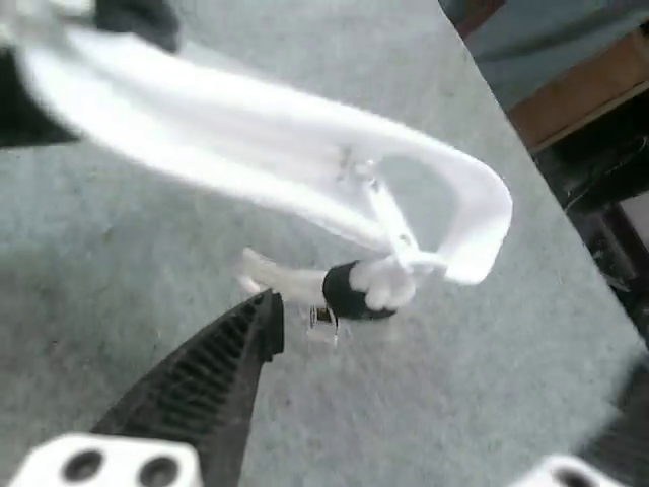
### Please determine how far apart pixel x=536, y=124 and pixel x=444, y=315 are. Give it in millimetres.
~999 mm

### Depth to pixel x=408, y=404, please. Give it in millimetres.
~351 mm

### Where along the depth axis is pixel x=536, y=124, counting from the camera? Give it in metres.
~1.199 m

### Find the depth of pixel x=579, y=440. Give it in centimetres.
~40.4 cm

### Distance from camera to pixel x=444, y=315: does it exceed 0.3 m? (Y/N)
Y

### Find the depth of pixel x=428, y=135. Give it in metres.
~0.442 m

